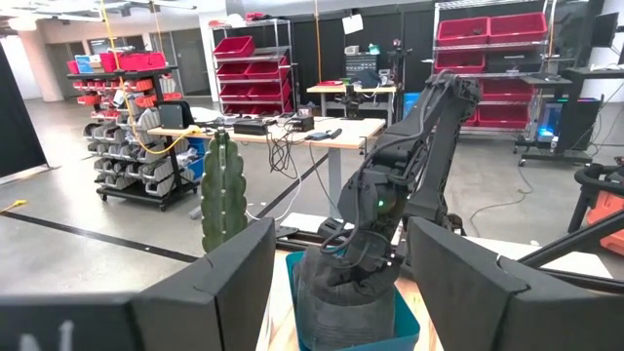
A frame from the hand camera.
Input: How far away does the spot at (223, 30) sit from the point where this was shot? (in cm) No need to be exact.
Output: It's about 562 cm away.
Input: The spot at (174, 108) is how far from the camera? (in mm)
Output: It's roughly 2671 mm from the lens.
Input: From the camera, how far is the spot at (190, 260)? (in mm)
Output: Depth: 2342 mm.
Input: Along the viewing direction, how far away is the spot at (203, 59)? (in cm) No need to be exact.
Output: Its depth is about 571 cm.
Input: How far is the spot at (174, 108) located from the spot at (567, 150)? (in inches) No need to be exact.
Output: Just about 166 in.
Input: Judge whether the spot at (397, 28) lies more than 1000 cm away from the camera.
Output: no
